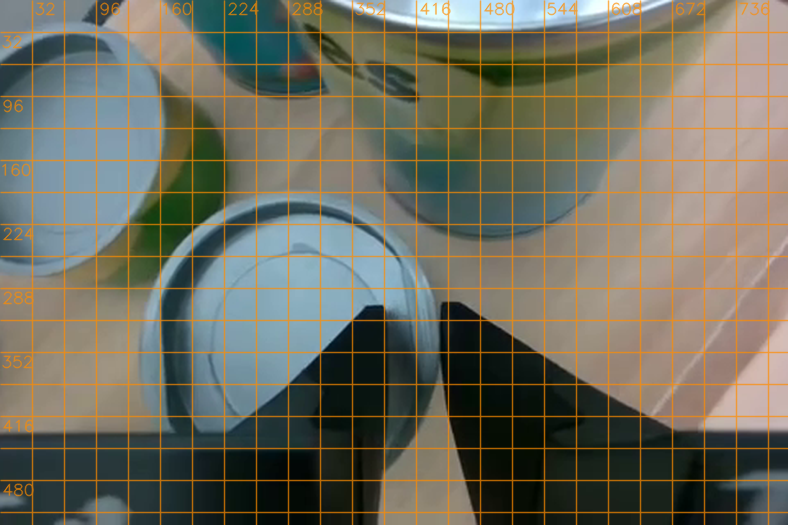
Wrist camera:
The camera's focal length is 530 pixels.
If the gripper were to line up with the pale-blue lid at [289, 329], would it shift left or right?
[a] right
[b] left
b
